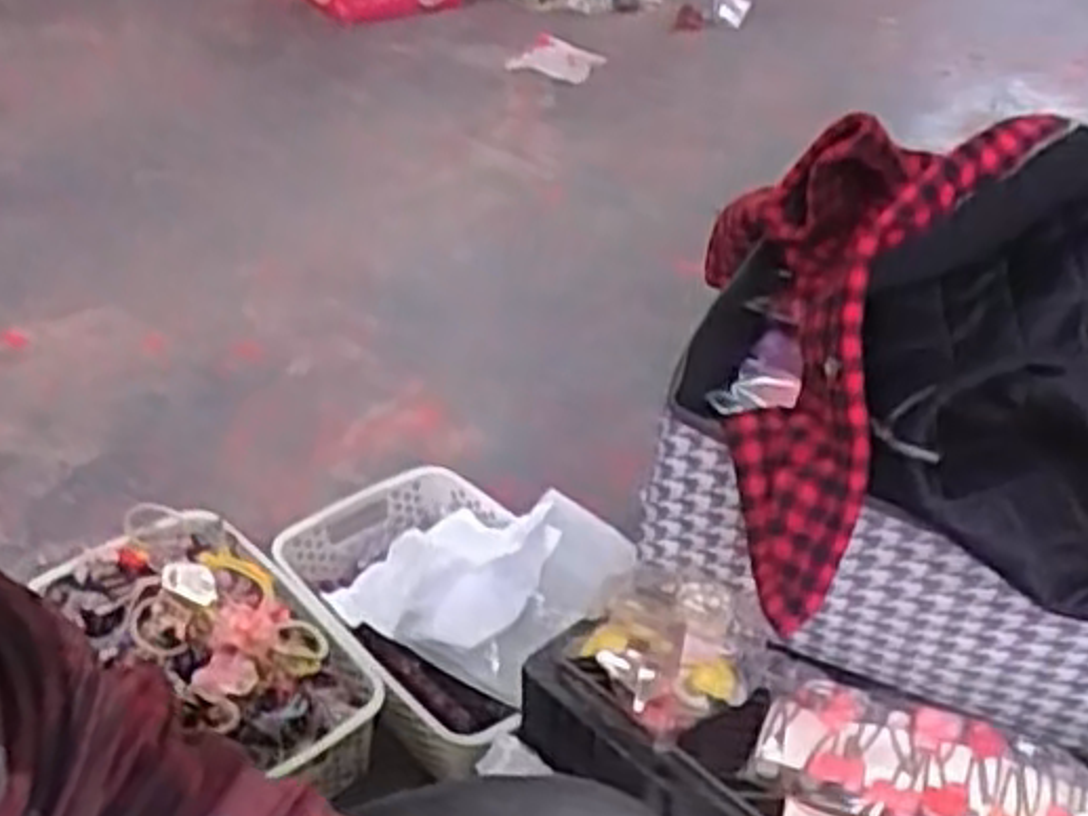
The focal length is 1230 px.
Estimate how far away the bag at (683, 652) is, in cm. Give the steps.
Endpoints: (606, 602), (749, 698)
Real size ≈ 11.5 cm
Size in the image = √((749 - 606)² + (698 - 602)²) = 172 px
Depth = focal length · real size / size in the image = 1230 · 11.5 / 172 = 82.2 cm
